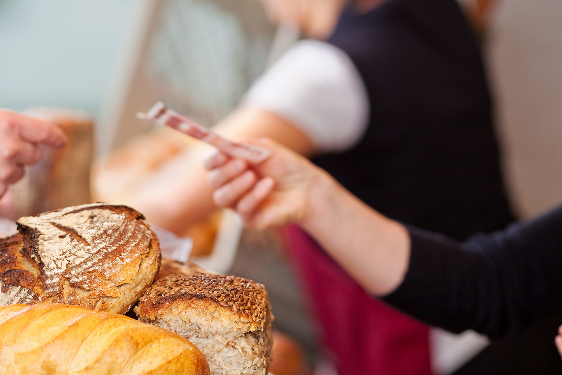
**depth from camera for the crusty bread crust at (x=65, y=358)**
97.9 centimetres, roughly.

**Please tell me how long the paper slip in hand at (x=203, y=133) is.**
It measures roughly 14.7 centimetres.

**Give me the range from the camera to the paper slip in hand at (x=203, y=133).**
Roughly 121.1 centimetres from the viewpoint.

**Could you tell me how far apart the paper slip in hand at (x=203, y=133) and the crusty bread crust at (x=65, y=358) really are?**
35.3 centimetres

